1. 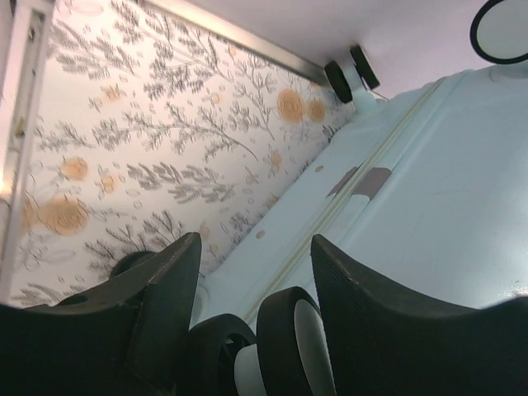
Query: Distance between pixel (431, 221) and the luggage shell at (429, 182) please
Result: 0.037 m.
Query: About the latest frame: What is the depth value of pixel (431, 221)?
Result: 0.237 m.
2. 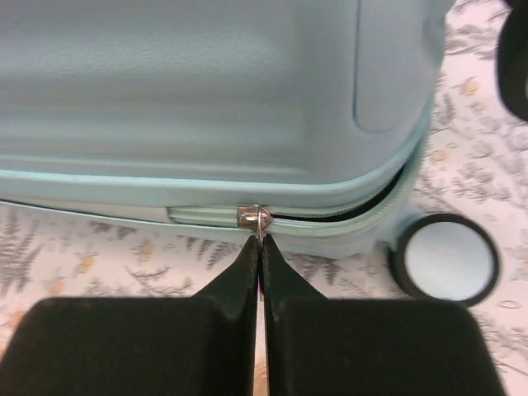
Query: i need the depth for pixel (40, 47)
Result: 0.085 m.
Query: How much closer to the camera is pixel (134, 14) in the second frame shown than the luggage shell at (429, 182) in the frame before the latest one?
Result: 0.181 m.
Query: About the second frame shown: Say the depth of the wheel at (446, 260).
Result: 0.183 m.
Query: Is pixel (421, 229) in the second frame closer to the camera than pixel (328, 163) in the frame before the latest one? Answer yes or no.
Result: Yes.
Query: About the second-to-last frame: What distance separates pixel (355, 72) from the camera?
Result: 0.369 m.
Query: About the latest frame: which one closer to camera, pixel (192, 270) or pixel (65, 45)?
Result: Pixel (65, 45).
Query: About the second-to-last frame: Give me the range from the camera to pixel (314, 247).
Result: 0.140 m.
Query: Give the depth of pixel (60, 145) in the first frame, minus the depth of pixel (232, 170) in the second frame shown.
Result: 0.129 m.
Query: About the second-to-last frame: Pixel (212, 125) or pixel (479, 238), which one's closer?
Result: Pixel (479, 238).
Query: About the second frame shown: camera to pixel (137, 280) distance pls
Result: 0.276 m.
